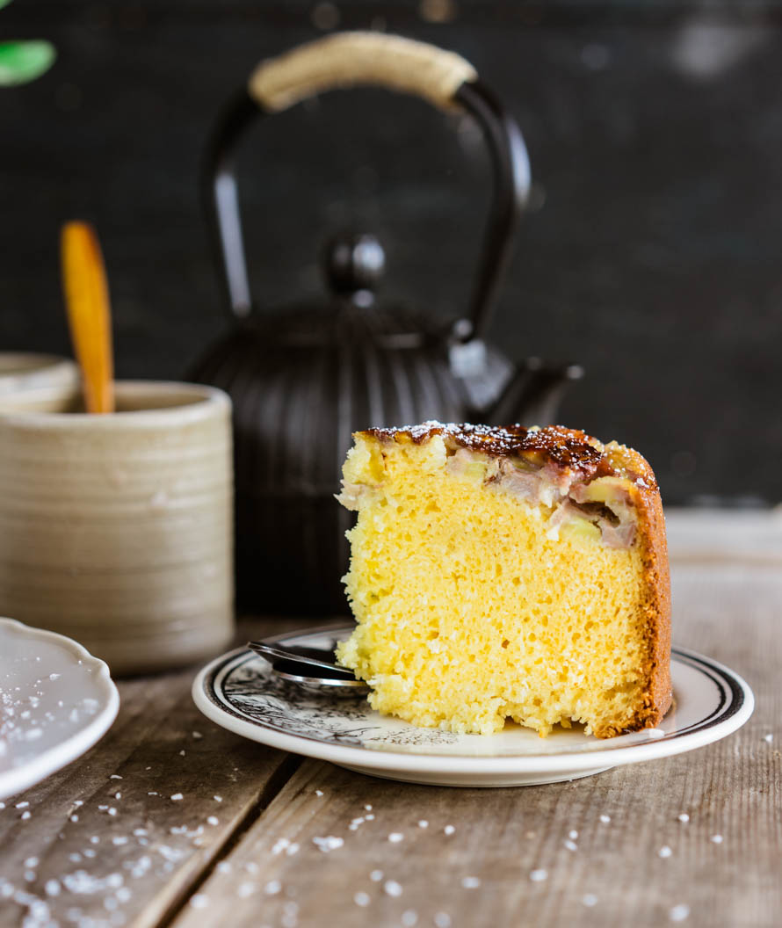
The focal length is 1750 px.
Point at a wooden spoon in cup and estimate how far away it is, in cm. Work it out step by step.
Pixel: (88, 313)
Edges: (76, 221), (101, 411)
Size in pixels = √((101 − 76)² + (411 − 221)²) = 192 px
True size ≈ 6.9 cm
Depth = focal length × true size ÷ size in pixels = 1750 × 6.9 ÷ 192 = 62.9 cm
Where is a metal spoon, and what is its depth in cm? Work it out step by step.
Pixel: (309, 667)
Edges: (248, 641), (368, 692)
Size in pixels = √((368 − 248)² + (692 − 641)²) = 130 px
True size ≈ 3.9 cm
Depth = focal length × true size ÷ size in pixels = 1750 × 3.9 ÷ 130 = 52.5 cm
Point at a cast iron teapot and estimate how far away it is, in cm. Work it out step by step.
Pixel: (349, 334)
Edges: (293, 612), (409, 42)
Size in pixels = √((409 − 293)² + (612 − 42)²) = 582 px
True size ≈ 21.7 cm
Depth = focal length × true size ÷ size in pixels = 1750 × 21.7 ÷ 582 = 65.2 cm
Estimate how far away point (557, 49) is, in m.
0.83
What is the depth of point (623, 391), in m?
0.86
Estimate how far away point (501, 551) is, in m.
0.51
